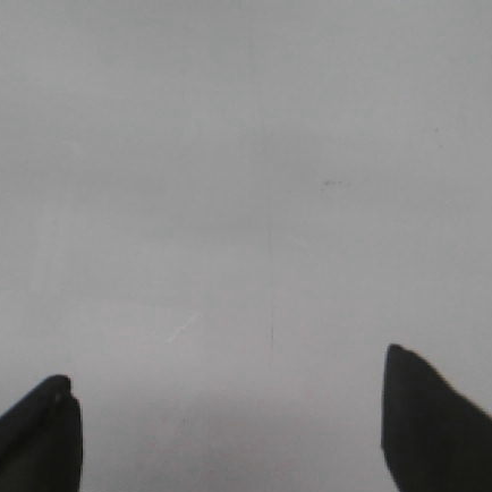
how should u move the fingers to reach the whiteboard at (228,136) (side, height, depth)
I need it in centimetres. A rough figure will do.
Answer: 0 cm left, 3 cm up and 18 cm forward
